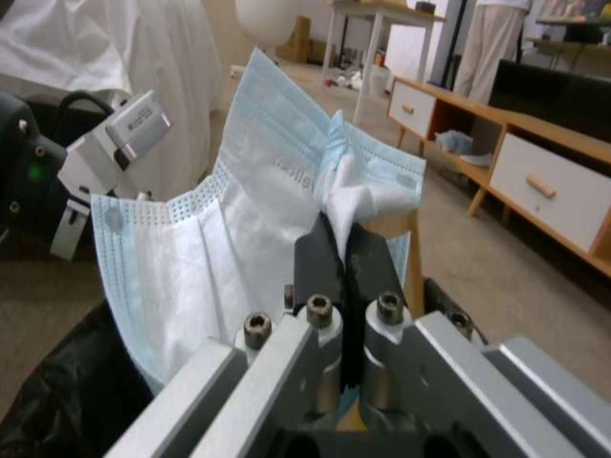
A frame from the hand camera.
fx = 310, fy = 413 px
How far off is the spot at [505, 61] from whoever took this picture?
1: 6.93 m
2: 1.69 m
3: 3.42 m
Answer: 2
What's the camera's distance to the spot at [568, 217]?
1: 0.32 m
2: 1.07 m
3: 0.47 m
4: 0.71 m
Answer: 2
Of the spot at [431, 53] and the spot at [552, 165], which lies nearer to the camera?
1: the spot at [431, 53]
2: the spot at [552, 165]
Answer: 2
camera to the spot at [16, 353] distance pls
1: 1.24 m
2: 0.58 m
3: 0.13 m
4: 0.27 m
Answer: 2
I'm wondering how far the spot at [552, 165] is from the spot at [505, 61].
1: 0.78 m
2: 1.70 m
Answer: 1
